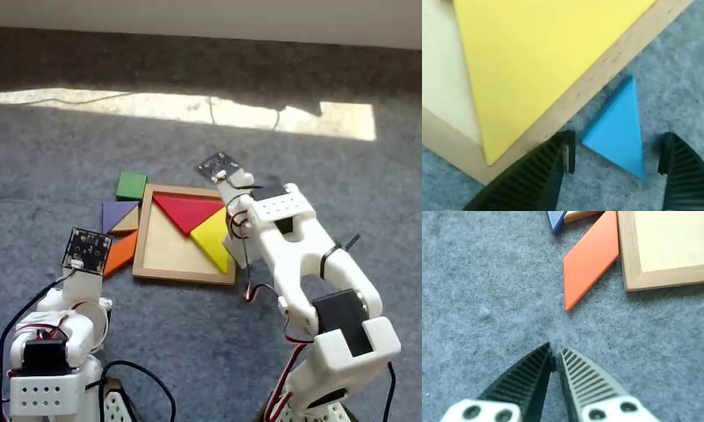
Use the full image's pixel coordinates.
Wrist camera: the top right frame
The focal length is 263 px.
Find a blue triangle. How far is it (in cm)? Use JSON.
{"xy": [618, 125], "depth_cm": 10.4}
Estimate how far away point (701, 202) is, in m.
0.081
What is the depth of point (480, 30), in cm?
8.9
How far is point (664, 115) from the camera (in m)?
0.111
